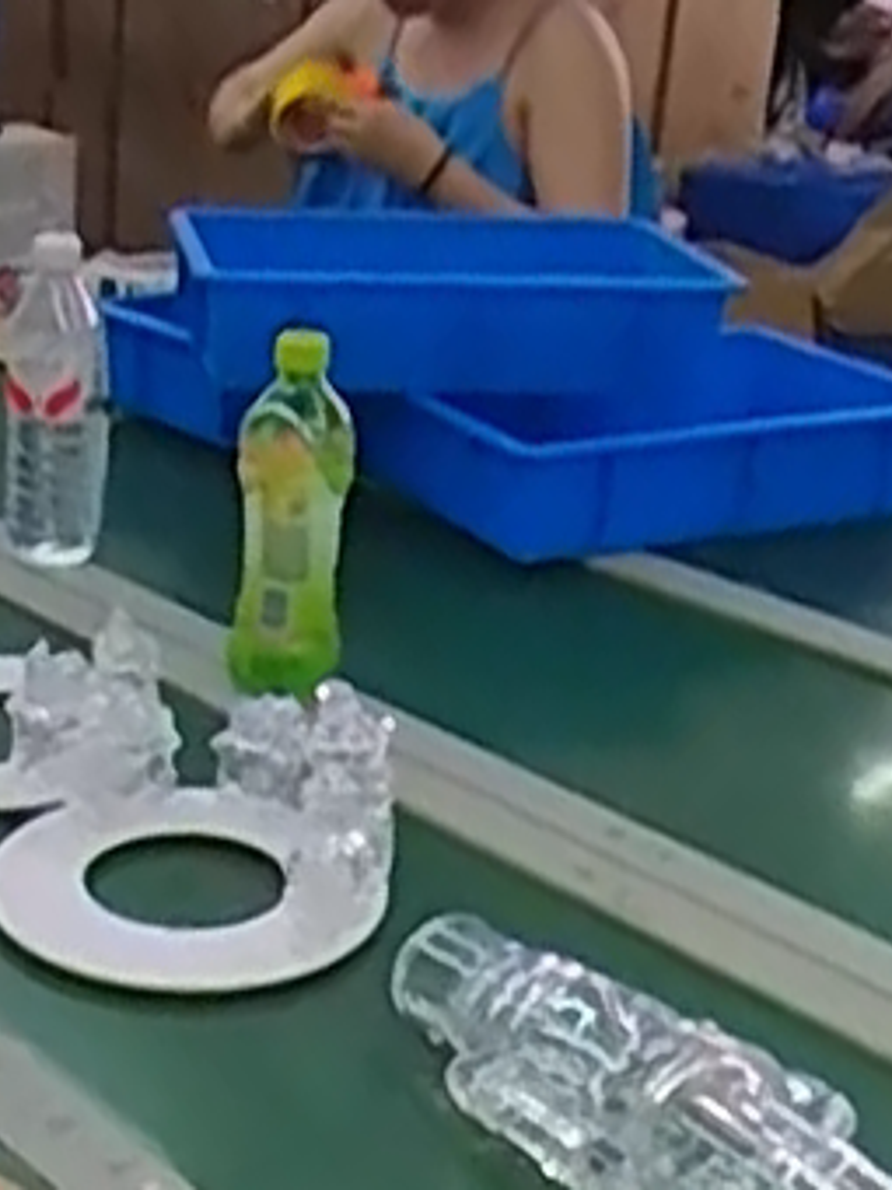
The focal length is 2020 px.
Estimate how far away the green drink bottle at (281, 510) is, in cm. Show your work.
Edges: (302, 327), (281, 694)
Real size: about 21.8 cm
Apparent size = sqrt((302 - 281)^2 + (694 - 327)^2) = 368 px
Distance from the camera = focal length * real size / apparent size = 2020 * 21.8 / 368 = 119.7 cm
